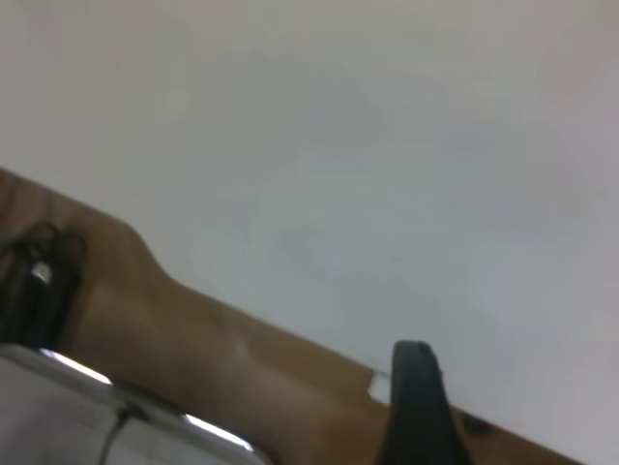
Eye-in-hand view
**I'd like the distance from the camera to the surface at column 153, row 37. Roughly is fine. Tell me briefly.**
Estimated at 18 inches.

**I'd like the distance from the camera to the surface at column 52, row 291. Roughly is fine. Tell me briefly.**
Estimated at 46 inches.

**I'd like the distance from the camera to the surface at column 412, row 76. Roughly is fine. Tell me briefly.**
Estimated at 18 inches.

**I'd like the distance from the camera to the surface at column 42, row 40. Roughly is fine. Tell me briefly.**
Estimated at 18 inches.

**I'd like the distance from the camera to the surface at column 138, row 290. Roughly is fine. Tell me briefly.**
Estimated at 47 inches.

